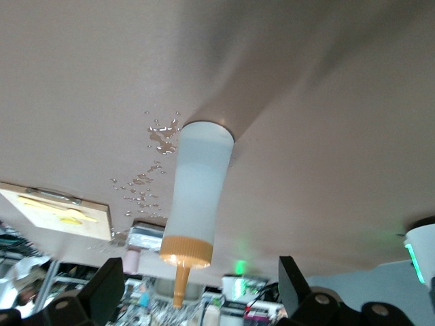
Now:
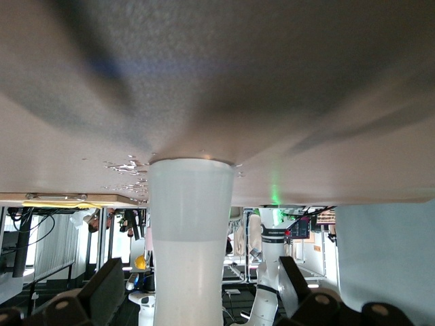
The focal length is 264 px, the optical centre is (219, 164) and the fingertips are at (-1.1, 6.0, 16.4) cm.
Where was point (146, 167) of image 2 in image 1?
[175, 136]
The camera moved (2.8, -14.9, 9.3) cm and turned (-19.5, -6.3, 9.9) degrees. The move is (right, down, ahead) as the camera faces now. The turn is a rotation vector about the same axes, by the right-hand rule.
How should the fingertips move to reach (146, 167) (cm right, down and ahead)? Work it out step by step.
Match in image 1: (175, 136)
Lens distortion: small
With the camera's turn undone = (175, 136) rotated by (19.5, 6.3, -9.9) degrees = (189, 46)
Shift in y = 46 - 167 = -121 px
Pixels from centre = 46 - 164 = -118 px
Depth = (focal length * move down - pixels from centre * move ahead) / shift = (264 * (-14.9) - (-118) * 9.3) / (-121) = (-3933.6 - (-1097.4)) / (-121) = -2836.2 / (-121) = 23.4 cm
Right of the camera = (x - centre x) * depth / focal length = (146 - 219) * 23.4 / 264 = -6.5 cm
Down from the camera = (y - centre y) * depth / focal length = (167 - 164) * 23.4 / 264 = 0.3 cm
From the fingertips = (right, down, depth) - fingertips = (-6.5, 0.3, 23.4) - (-1.1, 6.0, 16.4) = (-5.4, -5.7, 7.0) cm
Would closing now pinch that exact spot? no
